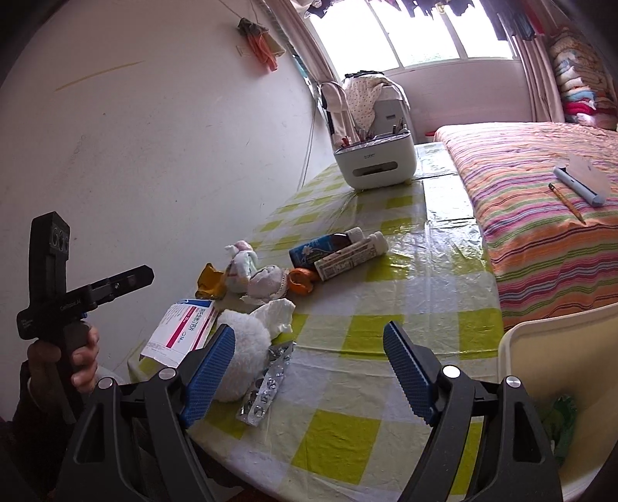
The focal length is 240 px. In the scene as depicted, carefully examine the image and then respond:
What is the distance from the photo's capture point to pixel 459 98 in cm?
169.8

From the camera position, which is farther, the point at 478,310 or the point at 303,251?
the point at 303,251

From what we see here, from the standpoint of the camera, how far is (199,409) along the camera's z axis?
6.8 cm

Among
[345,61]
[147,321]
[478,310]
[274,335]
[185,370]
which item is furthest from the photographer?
[345,61]

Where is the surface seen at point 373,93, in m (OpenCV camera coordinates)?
(0.565, -1.492, 1.652)

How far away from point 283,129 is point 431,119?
189.7 centimetres

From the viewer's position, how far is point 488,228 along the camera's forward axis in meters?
0.303

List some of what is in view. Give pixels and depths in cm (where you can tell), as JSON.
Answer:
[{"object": "cream trash bin", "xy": [541, 348]}, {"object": "blister pack", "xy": [267, 390], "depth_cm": 19.6}]

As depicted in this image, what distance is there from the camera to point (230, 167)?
34.03 inches

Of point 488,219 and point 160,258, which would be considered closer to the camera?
point 488,219

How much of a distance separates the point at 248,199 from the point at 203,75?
623 mm

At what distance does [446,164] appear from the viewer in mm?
555

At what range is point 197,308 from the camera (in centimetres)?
33.8

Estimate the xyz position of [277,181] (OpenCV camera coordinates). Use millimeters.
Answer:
(-155, -399, 1110)

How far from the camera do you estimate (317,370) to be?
0.689 ft

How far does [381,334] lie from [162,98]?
95.7 cm

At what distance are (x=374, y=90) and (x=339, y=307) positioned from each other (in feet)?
7.050

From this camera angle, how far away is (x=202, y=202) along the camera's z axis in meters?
0.763
